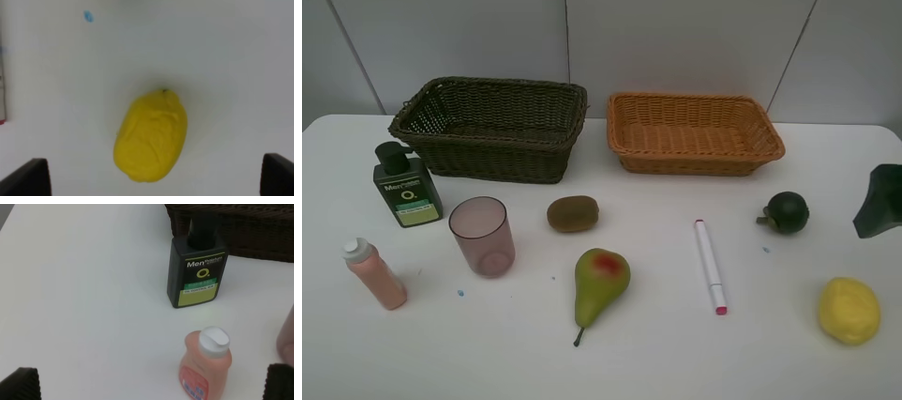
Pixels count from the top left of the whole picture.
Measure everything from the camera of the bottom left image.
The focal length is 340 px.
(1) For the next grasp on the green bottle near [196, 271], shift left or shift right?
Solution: Right, as far as I can tell.
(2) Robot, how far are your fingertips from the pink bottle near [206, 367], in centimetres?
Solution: The pink bottle near [206, 367] is 26.8 cm away.
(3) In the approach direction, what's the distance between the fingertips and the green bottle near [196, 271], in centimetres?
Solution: Something like 34.4 cm.
